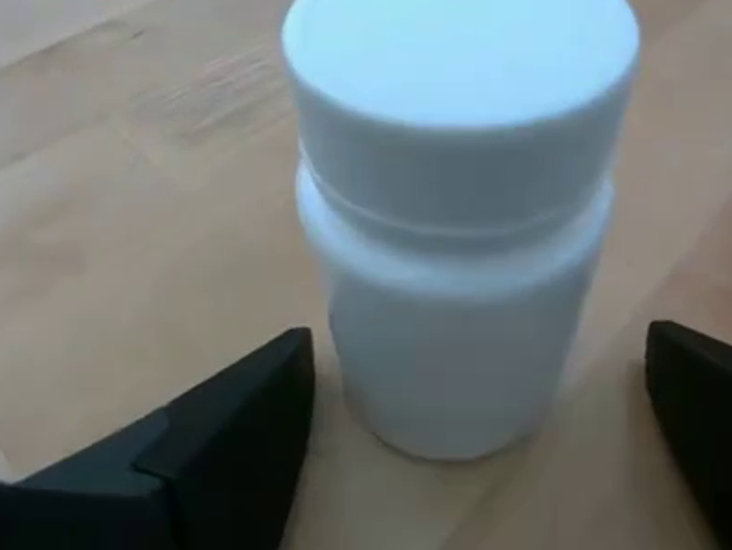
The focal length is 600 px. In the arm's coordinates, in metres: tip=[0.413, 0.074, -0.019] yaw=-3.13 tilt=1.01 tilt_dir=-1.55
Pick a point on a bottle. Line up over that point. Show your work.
Bottle: at (458, 179)
Where the gripper would land: (476, 343)
Gap right in the picture ≈ -0.005 m
Gap up in the picture ≈ -0.015 m (measured in the arm's xy plane; from this camera angle, the point appears above the landing spot)
Picture right, in the arm's axes = (cos(yaw), sin(yaw)) = (cos(-3.13), sin(-3.13)) = (-1.000, -0.012)
Picture up, in the arm's axes = (-sin(yaw), cos(yaw)) = (0.012, -1.000)
Move = gap right * picture right + gap up * picture up = -0.005 * (-1.000, -0.012) + (-0.015) * (0.012, -1.000) = (0.005, 0.015) m
New position = tip + move = (0.413, 0.074) + (0.005, 0.015) = (0.418, 0.089) m
Distance to move = sqrt(0.005^2 + 0.015^2) = 0.016 m
Already lined up (within 0.02 m)? 0.016 < 0.02, so yes
